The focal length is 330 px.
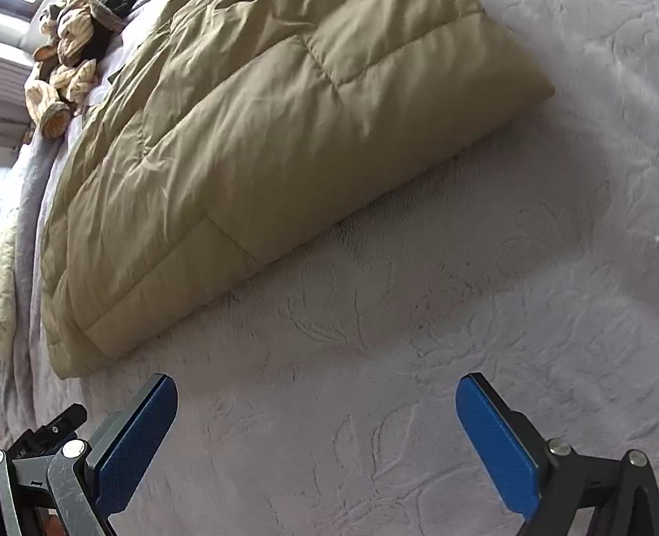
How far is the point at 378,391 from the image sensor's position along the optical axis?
13.0 centimetres

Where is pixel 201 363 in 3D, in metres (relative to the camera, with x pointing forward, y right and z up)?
(0.195, -0.082, -0.060)

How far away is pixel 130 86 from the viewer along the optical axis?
7.67 inches

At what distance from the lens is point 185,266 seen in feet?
0.549

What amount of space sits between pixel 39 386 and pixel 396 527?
2.625 ft

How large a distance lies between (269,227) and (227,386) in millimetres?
95

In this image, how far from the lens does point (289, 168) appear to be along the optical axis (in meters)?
0.133

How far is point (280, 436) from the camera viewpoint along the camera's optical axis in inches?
5.82

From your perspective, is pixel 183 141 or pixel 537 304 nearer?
pixel 537 304

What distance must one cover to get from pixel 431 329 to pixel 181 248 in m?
0.127

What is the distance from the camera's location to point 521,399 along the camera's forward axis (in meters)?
0.103

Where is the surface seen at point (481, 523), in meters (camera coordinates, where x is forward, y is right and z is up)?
(0.091, 0.061, -0.098)

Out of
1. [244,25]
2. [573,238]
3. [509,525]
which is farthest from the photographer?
[244,25]

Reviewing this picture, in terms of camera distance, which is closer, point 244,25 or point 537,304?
point 537,304

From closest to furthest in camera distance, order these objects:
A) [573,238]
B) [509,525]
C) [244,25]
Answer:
1. [509,525]
2. [573,238]
3. [244,25]

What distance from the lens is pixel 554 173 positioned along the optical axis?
114mm

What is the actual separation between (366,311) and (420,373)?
0.121ft

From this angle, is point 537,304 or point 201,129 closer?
point 537,304

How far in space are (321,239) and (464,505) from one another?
13.9cm

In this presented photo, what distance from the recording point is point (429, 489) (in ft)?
0.349

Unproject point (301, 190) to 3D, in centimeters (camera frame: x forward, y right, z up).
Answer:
(13.7, -1.1, 3.3)

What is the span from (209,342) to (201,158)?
0.113 metres

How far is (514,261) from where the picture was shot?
0.122m
